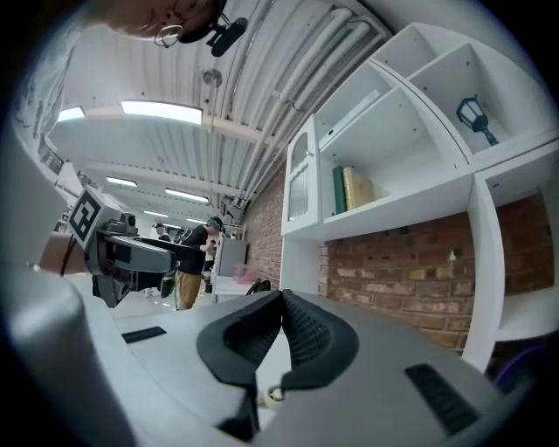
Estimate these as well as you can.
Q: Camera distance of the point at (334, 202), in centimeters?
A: 50.5 cm
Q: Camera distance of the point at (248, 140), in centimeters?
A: 176.3 cm
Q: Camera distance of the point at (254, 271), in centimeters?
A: 201.0 cm
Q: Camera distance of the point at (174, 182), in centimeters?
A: 279.5 cm
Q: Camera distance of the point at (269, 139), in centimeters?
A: 165.2 cm
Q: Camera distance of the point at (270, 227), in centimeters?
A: 188.4 cm
